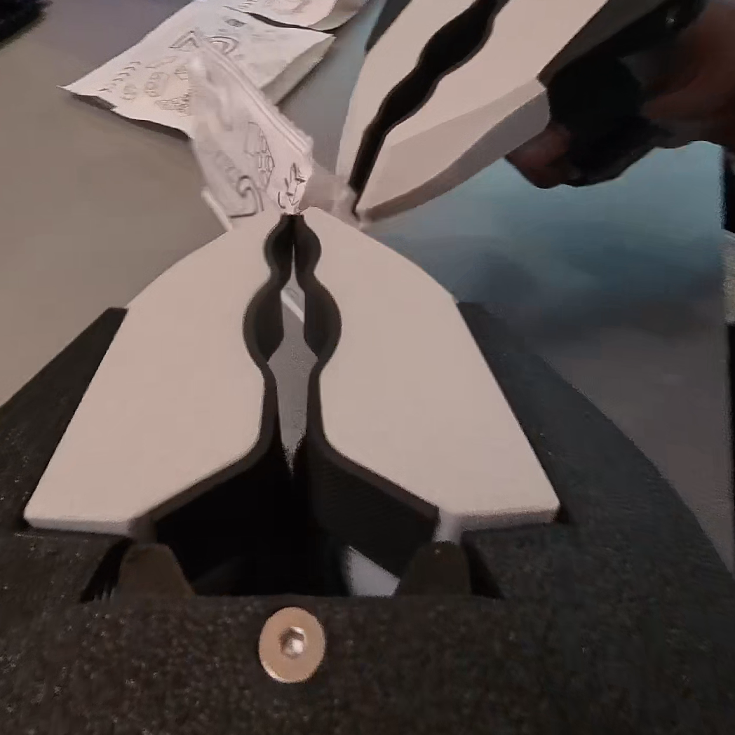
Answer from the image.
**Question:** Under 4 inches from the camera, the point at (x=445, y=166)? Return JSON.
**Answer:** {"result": false}

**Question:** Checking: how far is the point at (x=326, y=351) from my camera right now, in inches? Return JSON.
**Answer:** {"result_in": 4.1}

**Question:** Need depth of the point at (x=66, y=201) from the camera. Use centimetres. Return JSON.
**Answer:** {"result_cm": 24.6}

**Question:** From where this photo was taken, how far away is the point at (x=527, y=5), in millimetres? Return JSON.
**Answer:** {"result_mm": 146}

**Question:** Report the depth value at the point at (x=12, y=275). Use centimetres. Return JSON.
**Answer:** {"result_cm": 22.1}

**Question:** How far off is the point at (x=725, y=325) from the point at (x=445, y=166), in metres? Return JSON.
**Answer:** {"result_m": 0.189}

